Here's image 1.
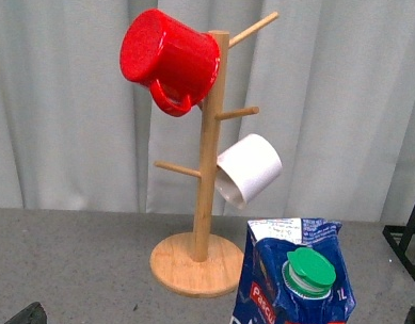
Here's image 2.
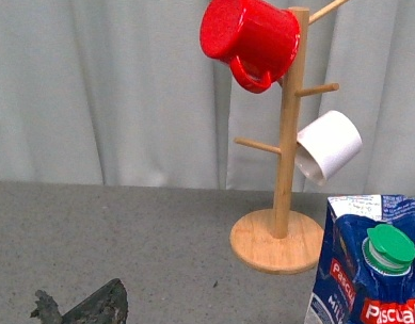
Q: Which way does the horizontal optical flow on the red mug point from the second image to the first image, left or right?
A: left
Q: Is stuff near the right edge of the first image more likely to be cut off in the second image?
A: yes
